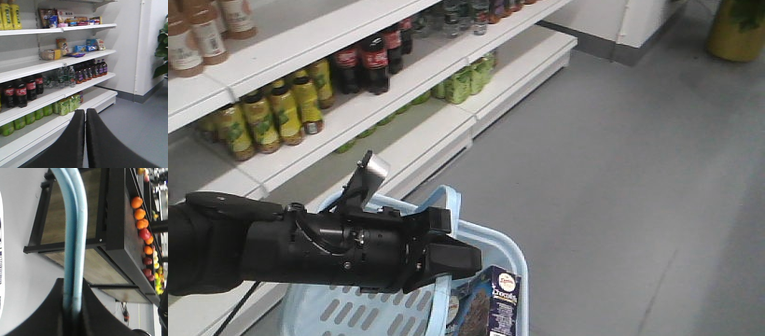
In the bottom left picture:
<question>please estimate depth for the blue strap handle at (74, 237)</question>
<answer>8.6 centimeters</answer>
<question>What is the direct line distance between the blue strap handle at (74, 237) and point (42, 230)?</question>
<answer>138.0 centimeters</answer>
<question>What margin of depth does point (107, 218) have over point (79, 254)?</question>
<answer>102.6 centimeters</answer>
